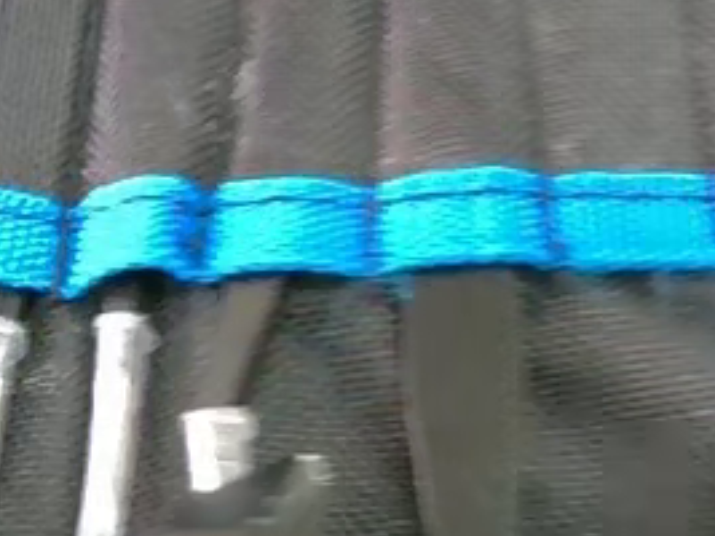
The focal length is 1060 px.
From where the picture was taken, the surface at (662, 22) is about 14 cm away.
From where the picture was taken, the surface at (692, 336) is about 12 cm away.
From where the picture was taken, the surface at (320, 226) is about 12 cm away.
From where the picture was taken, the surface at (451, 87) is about 13 cm away.
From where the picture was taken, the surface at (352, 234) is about 12 cm away.
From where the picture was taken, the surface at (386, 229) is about 12 cm away.
